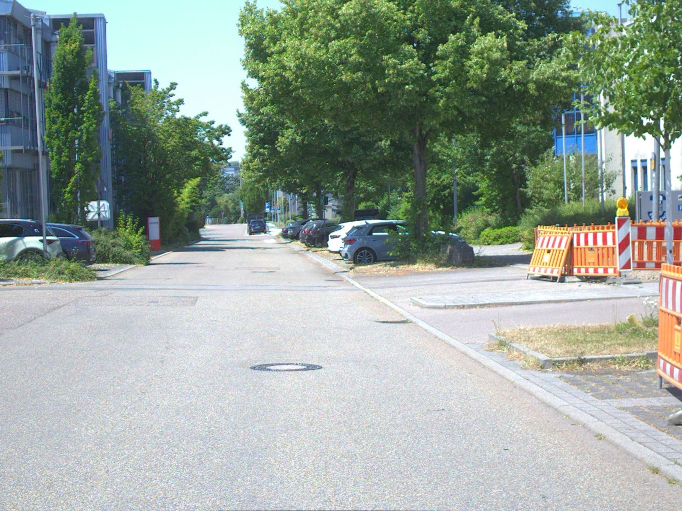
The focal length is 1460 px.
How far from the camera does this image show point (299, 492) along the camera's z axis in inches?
346

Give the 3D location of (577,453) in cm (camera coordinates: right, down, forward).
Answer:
(163, 136, 1009)

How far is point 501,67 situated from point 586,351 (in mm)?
23212

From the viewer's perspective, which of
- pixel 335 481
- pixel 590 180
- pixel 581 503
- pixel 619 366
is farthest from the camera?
pixel 590 180

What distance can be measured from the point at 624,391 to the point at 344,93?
2777cm

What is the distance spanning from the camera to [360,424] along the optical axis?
1163 centimetres

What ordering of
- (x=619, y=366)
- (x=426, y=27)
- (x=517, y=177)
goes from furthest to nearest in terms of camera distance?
(x=517, y=177)
(x=426, y=27)
(x=619, y=366)

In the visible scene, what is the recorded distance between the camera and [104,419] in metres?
12.1

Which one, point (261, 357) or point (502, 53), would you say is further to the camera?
point (502, 53)

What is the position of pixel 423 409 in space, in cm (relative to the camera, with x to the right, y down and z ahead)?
(71, 132, 1262)

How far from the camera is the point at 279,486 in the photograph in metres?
8.94

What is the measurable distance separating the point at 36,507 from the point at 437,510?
2.28 m

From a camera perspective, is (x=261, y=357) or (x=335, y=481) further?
(x=261, y=357)

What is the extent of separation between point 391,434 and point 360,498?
2608 mm

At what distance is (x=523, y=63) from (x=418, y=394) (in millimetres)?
27688

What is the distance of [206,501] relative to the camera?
846 centimetres

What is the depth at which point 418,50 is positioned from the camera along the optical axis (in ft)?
127

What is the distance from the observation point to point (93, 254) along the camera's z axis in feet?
149

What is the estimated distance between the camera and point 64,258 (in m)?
39.8

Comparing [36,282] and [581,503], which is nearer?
[581,503]

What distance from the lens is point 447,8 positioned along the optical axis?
3884 cm

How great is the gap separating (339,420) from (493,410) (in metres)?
1.42

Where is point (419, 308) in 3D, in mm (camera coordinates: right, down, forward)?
(1403, 950, 26267)
